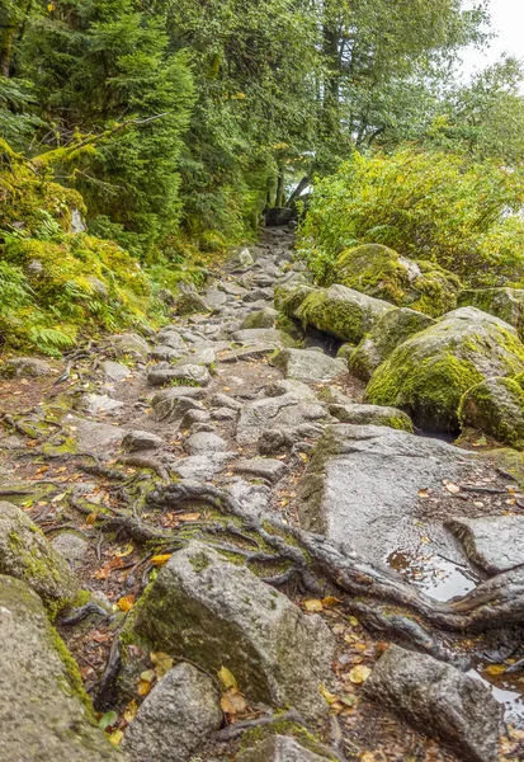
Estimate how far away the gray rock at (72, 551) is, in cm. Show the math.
Endpoints: (55, 535), (82, 563)
Physical size ~ 25.5 cm
Apparent size = sqrt((82 - 55)**2 + (563 - 535)**2) = 39 px
Focal length ~ 480 px
Distance from the camera = focal length * physical size / apparent size = 480 * 25.5 / 39 = 313.8 cm
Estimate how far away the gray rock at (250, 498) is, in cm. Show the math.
Endpoints: (228, 490), (270, 490)
Physical size ~ 32.0 cm
Apparent size = 270 - 228 = 42 px
Distance from the camera = focal length * physical size / apparent size = 480 * 32.0 / 42 = 365.7 cm
